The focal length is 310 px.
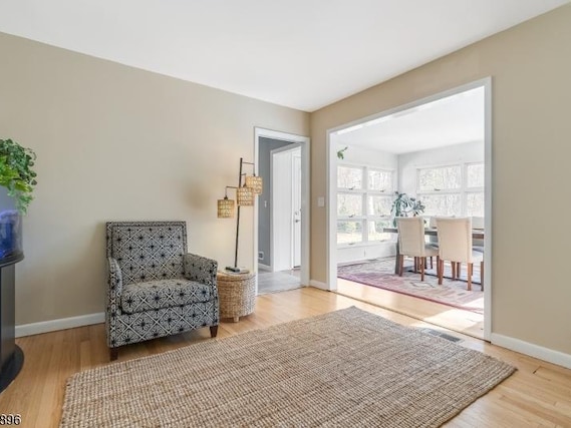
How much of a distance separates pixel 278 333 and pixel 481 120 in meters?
4.15

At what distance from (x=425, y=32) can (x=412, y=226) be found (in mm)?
2871

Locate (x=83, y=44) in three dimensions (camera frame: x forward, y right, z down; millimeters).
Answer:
(2555, -1648, -1387)

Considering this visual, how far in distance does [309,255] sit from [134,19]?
3094 millimetres

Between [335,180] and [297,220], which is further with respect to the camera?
[297,220]

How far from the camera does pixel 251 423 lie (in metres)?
1.44

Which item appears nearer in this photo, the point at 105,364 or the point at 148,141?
the point at 105,364

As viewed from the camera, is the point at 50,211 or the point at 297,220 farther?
the point at 297,220

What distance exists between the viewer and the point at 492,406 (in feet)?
5.22

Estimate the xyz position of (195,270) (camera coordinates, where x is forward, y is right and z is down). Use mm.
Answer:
(2606, -754, 470)

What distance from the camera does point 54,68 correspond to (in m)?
2.58

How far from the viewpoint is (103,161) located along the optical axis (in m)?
2.79

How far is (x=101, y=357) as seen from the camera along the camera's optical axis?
7.03 feet

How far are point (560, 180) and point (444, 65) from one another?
4.34 ft

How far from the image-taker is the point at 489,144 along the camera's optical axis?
2377 millimetres

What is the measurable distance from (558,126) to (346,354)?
2.08 m

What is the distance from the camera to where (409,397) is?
1.65m

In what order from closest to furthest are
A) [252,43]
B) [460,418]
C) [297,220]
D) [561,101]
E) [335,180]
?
1. [460,418]
2. [561,101]
3. [252,43]
4. [335,180]
5. [297,220]

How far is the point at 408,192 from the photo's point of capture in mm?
6911

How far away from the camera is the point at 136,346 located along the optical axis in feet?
7.73

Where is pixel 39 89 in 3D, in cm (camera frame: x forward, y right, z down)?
(253, -199, -101)

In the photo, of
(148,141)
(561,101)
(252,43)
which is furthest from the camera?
(148,141)

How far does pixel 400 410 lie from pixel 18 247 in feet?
8.11
